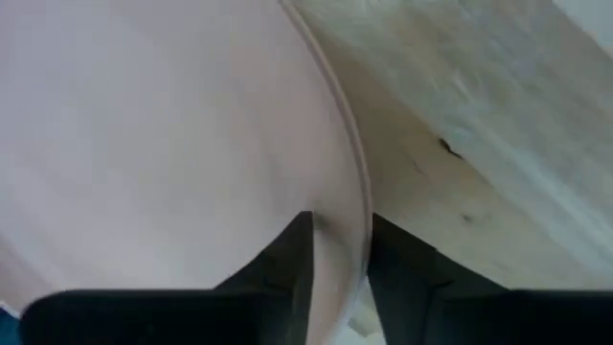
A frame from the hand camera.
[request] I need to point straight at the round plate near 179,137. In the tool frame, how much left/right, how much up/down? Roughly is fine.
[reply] 0.06 m left, 0.03 m up
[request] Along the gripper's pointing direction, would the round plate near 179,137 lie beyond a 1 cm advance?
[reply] yes
